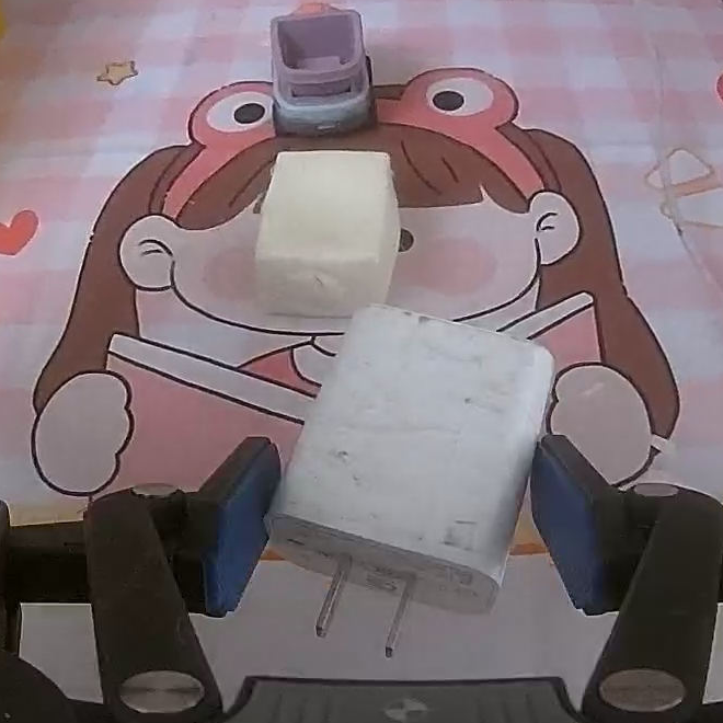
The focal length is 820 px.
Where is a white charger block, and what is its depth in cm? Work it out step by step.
Position in the image: (412, 451)
Edge pixels: (305, 423), (525, 486)
Apparent size = √((525 − 305)² + (486 − 423)²) = 229 px
True size ≈ 3.9 cm
Distance = focal length × true size / apparent size = 820 × 3.9 / 229 = 14.0 cm
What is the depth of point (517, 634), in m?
0.199
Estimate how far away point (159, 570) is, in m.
0.077
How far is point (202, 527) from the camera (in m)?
0.099
